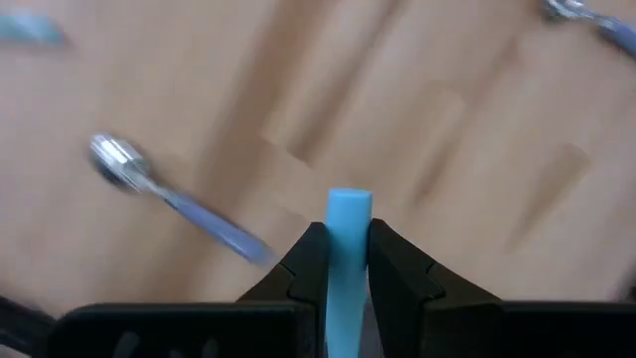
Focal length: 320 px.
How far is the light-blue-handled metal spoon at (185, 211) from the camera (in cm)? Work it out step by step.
Actual size ≈ 16.3 cm
Endpoints: (91, 142), (259, 265)
Size in the image = √((259 - 91)² + (265 - 142)²) = 208 px
Distance = focal length × actual size / size in the image = 320 × 16.3 / 208 = 25.1 cm
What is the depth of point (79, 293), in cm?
26.3
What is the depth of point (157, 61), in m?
0.243
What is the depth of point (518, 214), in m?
0.282
